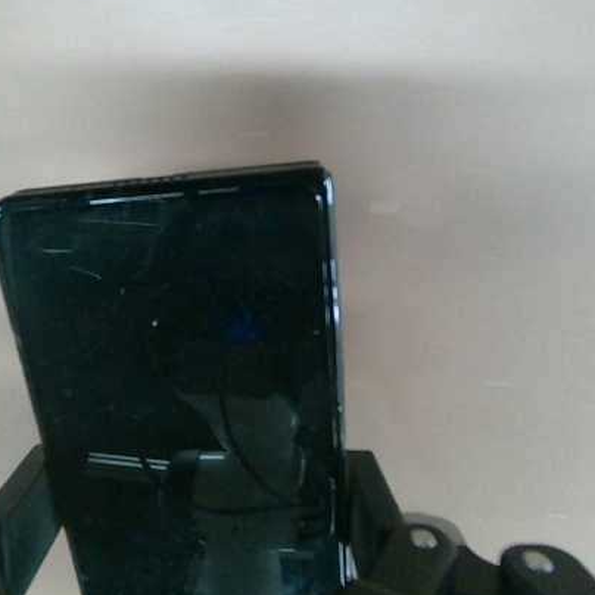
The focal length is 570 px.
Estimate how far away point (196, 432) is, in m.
0.128
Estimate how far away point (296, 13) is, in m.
0.193
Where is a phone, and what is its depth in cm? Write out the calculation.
Pixel: (173, 302)
Edges: (32, 400), (341, 385)
Span in pixels = sqrt((341 - 32)^2 + (400 - 385)^2) = 309 px
True span: about 7.0 cm
Depth = focal length * true span / span in pixels = 570 * 7.0 / 309 = 12.9 cm
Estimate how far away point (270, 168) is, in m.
0.117
